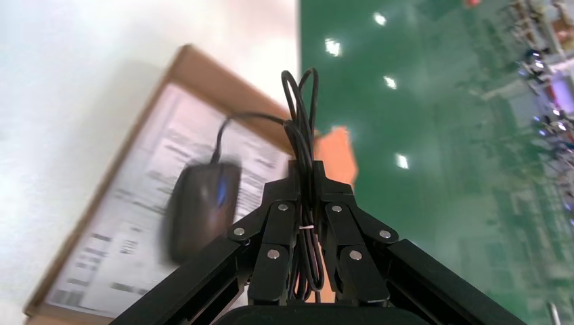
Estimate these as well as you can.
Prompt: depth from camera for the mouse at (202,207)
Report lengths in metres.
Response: About 0.256m from the camera.

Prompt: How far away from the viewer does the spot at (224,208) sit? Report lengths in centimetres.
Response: 26.7cm from the camera.

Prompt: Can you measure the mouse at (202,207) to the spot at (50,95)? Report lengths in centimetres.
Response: approx 15.6cm

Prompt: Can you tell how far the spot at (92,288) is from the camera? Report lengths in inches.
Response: 8.7in, roughly.

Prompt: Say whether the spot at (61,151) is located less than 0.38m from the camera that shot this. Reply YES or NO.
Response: YES

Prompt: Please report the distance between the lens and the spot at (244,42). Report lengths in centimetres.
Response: 37.3cm from the camera.

